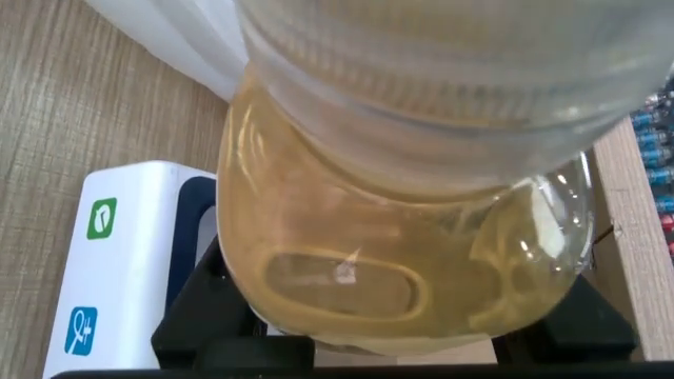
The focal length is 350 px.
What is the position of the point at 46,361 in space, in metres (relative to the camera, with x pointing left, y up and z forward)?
(0.127, -0.076, 0.148)

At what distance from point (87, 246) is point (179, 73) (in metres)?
0.134

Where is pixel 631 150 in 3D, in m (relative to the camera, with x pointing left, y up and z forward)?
(-0.206, 0.027, 0.239)

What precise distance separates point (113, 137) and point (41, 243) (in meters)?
0.065

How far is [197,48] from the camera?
204 mm

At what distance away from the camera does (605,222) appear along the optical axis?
0.770 ft

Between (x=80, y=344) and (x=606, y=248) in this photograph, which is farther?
(x=606, y=248)

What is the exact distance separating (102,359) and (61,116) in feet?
0.388

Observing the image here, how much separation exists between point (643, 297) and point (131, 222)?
0.972 ft

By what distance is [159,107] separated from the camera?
0.218 metres

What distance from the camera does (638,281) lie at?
8.59 inches

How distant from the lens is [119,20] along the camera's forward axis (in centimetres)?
19.1

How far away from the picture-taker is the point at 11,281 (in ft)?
0.476

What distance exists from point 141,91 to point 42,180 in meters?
0.077

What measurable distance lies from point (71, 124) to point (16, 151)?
0.088 ft

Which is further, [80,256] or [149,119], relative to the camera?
[149,119]

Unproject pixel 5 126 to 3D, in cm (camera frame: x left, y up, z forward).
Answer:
(14.7, 2.7, 15.1)

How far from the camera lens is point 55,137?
0.166 m

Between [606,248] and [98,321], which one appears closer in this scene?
[98,321]

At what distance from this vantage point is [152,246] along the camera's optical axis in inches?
5.77

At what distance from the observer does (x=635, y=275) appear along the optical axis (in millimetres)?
220
